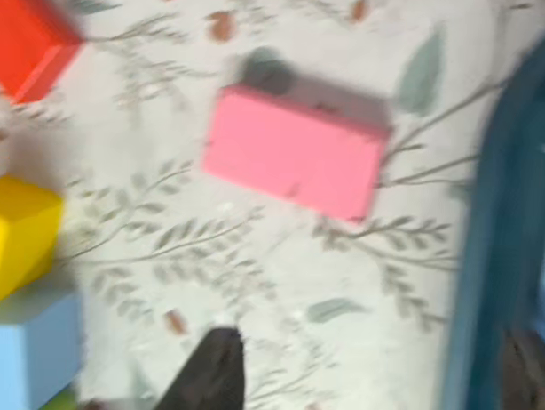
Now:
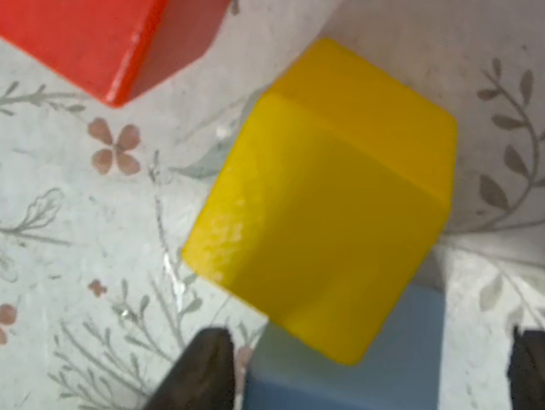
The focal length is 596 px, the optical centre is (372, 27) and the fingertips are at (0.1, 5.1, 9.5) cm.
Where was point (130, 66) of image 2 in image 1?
out of view
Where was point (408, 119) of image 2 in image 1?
[25, 197]
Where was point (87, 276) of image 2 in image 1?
out of view
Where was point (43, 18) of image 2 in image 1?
out of view
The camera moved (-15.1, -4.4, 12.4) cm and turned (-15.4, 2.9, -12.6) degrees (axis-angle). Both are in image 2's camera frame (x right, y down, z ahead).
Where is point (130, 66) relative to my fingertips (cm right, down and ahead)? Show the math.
In image 1: out of view, so can't triangulate
Estimated depth ≈ 8.6 cm
Right of the camera = (x - centre x) · depth / focal length = (130 - 372) · 8.6 / 596 = -3.5 cm
Down from the camera = (y - centre y) · depth / focal length = (66 - 27) · 8.6 / 596 = 0.6 cm
Offset = (right, down, depth) - fingertips = (-3.5, 0.6, 8.6) - (0.1, 5.1, 9.5) = (-3.6, -4.5, -0.9) cm
Between the fingers? no
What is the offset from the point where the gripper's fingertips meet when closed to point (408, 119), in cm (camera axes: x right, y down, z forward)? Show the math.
In image 1: (25, 197)
Lens distortion: small
With the camera's turn undone = (25, 197) rotated by (15.4, -2.9, 12.6) degrees = (-20, -46)
Disparity in x = -20 - 408 = -428 px
Pixels from centre = -20 - 372 = -392 px
Depth = (focal length · move right - pixels from centre · move ahead) / disparity = (596 · (-15.1) - (-392) · 12.4) / (-428) = (-8999.6 - (-4860.8)) / (-428) = -4138.8 / (-428) = 9.7 cm
Right of the camera = (x - centre x) · depth / focal length = (408 - 372) · 9.7 / 596 = 0.6 cm
Down from the camera = (y - centre y) · depth / focal length = (119 - 27) · 9.7 / 596 = 1.5 cm
Offset = (right, down, depth) - fingertips = (0.6, 1.5, 9.7) - (0.1, 5.1, 9.5) = (0.5, -3.6, 0.2) cm
Between the fingers? no
